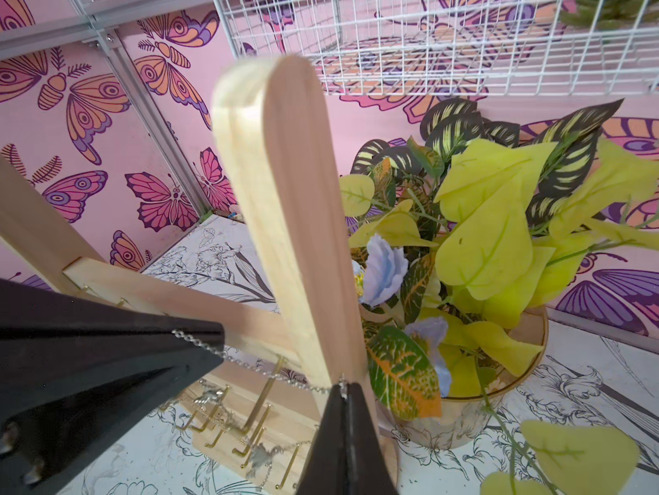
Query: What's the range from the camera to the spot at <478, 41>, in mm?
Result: It's roughly 261 millimeters from the lens.
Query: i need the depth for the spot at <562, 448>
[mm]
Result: 115 millimeters or so.
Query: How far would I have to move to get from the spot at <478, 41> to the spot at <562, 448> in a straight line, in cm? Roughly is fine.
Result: I get 31 centimeters.
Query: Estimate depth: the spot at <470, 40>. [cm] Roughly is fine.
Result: Looks like 27 centimeters.
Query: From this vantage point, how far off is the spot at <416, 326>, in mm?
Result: Its depth is about 179 millimeters.
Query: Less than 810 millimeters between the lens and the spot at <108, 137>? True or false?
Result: True
